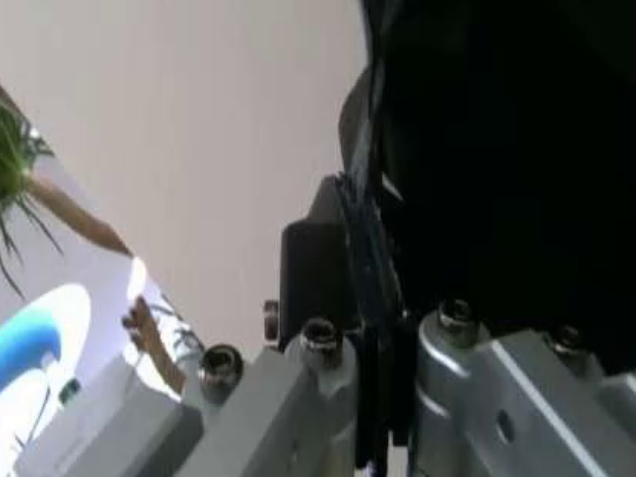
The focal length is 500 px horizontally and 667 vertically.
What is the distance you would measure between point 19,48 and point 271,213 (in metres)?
0.400

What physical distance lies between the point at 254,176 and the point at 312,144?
7.6 centimetres

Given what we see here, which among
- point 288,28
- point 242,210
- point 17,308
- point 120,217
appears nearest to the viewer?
point 288,28

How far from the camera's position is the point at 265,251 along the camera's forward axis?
48.1cm

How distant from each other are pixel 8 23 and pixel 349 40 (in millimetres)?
490

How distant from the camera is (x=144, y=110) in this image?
0.497 m

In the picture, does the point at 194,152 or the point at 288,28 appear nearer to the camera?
the point at 288,28

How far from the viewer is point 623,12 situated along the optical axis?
197 millimetres

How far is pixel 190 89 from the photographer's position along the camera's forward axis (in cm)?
44.7

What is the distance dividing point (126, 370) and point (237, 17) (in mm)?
896

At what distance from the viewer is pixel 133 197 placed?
0.571 meters

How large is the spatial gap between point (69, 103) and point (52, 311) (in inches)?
149.41

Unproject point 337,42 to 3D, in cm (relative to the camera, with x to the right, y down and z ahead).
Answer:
(1.3, -10.4, 34.5)

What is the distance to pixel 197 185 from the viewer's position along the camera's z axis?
49.6 centimetres

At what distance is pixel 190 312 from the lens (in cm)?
59.9

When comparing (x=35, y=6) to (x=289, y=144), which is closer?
(x=289, y=144)

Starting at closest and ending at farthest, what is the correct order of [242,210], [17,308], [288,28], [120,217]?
[288,28], [242,210], [120,217], [17,308]

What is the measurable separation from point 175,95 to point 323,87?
0.561 feet

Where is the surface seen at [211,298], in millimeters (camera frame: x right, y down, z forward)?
(-122, 51, 562)

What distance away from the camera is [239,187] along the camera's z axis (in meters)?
0.462

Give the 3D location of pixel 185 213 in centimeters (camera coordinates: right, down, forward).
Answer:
(-14.3, -2.1, 52.6)

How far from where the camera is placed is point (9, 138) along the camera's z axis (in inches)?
50.58

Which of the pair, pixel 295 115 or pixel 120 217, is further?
pixel 120 217
